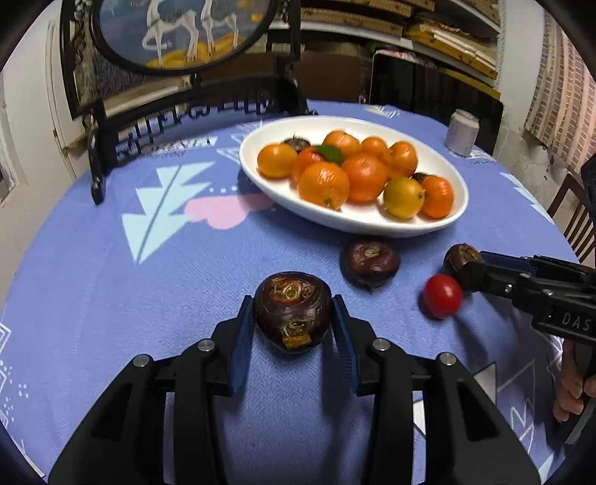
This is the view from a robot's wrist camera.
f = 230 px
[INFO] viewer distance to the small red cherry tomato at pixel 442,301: 4.9 inches.
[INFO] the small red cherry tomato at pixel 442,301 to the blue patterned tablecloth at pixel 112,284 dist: 9.7 inches.
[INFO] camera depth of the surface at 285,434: 3.5 inches.
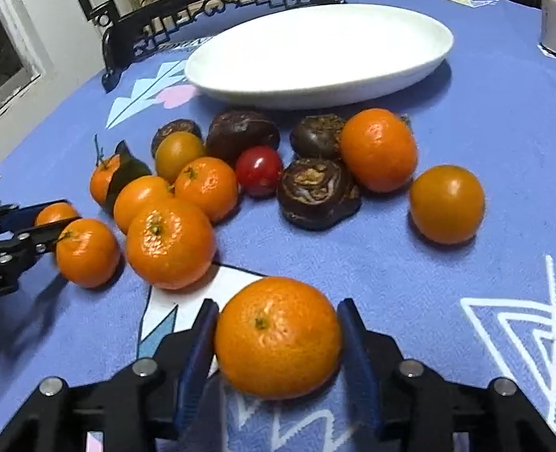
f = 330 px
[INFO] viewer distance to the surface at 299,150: 7.4 inches.
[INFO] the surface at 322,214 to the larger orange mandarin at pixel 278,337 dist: 3.0 inches.
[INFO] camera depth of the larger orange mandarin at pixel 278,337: 3.8 inches.
